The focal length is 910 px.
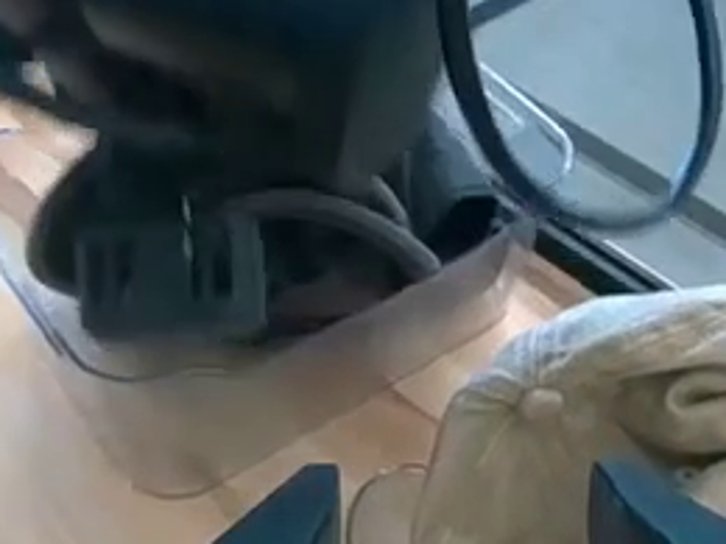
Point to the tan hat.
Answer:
(682, 461)

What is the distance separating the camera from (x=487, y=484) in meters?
0.318

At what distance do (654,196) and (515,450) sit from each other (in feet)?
5.482

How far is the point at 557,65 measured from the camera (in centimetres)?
217.3

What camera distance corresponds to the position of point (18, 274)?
0.508 metres

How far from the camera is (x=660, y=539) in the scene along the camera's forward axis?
3.19 inches

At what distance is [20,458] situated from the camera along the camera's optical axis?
1.402 ft

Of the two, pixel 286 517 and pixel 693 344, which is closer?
pixel 286 517

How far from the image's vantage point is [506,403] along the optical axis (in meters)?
0.322

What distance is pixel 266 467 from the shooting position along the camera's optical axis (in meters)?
0.431

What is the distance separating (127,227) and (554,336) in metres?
0.162

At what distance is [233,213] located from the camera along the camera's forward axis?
34.2 cm

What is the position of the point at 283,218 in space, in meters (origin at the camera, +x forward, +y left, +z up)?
(0.370, 0.032, 0.020)

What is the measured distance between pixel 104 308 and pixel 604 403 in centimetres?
18.9

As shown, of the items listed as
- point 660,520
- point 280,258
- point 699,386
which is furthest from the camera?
point 280,258

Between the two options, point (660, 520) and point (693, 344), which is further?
point (693, 344)

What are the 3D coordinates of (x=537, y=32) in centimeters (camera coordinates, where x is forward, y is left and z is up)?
(226.7, -42.9, 58.1)

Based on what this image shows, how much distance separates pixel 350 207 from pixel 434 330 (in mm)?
125
